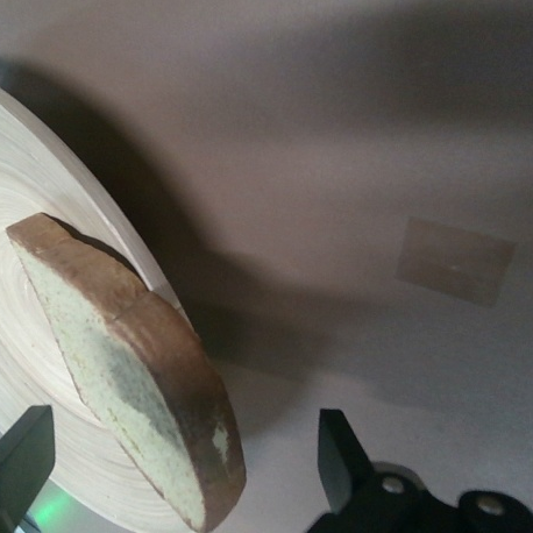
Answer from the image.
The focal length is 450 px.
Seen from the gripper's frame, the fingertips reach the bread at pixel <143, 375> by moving 14 mm left, 24 mm up and 19 mm back.
